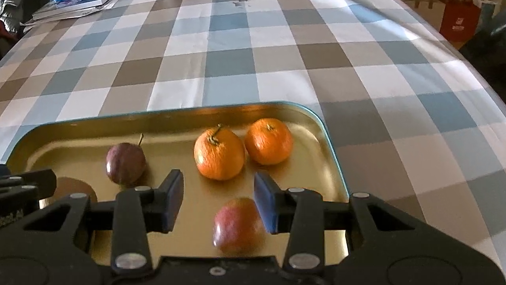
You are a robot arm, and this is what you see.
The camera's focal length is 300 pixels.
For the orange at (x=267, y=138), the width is 3.9cm.
